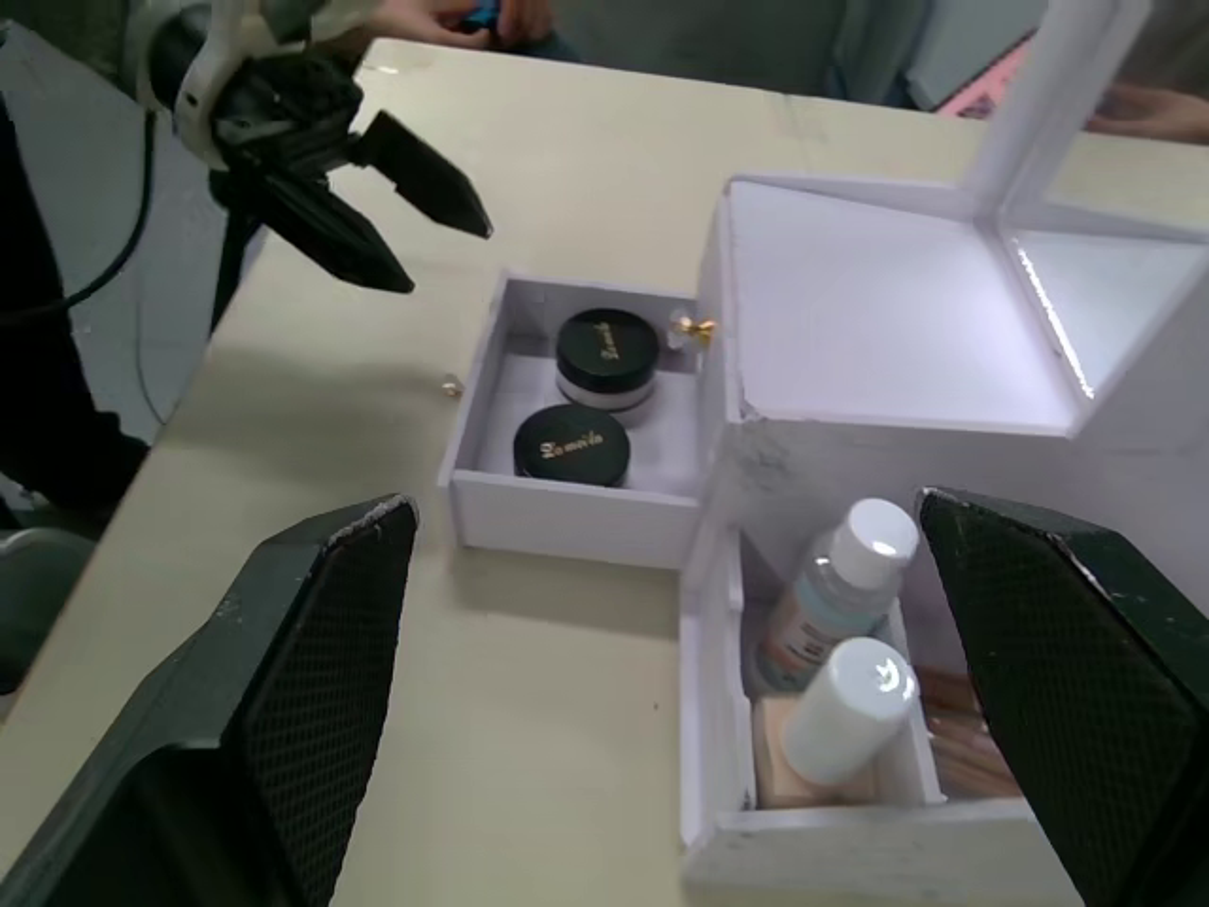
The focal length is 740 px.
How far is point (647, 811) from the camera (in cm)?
27.1
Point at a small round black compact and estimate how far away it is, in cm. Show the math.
Location: (569, 443)
Edge pixels: (516, 437), (629, 450)
Size in the image = sqrt((629 - 516)**2 + (450 - 437)**2) = 114 px
Actual size ~ 5.0 cm
Distance = focal length * actual size / size in the image = 740 * 5.0 / 114 = 32.5 cm
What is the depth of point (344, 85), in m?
0.31
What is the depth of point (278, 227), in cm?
29.6
